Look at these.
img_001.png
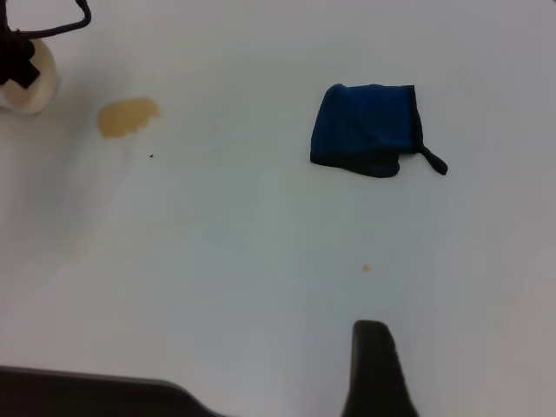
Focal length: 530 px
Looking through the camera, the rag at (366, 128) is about 59.8 cm away.
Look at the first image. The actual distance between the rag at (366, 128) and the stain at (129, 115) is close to 27.6 cm.
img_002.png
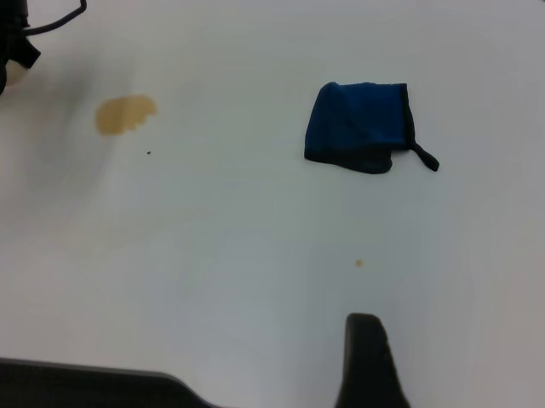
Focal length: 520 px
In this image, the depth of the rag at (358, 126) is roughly 60.0 cm.
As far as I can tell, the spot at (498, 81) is 65.5 cm from the camera.
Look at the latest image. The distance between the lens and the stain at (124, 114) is 62.3 cm.
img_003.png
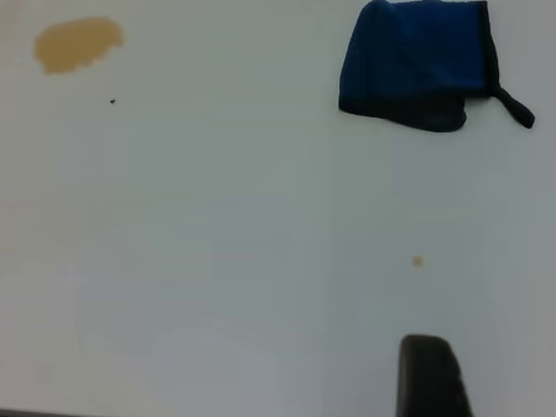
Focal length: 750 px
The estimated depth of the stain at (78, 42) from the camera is 62.2 cm.
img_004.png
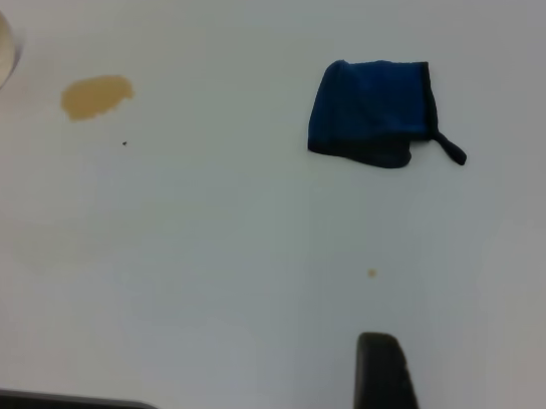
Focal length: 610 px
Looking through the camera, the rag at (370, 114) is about 59.9 cm away.
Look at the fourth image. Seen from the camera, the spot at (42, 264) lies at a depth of 51.7 cm.
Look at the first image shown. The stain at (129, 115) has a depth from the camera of 62.4 cm.
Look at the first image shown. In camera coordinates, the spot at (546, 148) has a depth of 59.8 cm.
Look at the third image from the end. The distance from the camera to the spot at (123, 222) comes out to 54.1 cm.
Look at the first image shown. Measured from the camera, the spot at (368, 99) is 62.7 cm away.
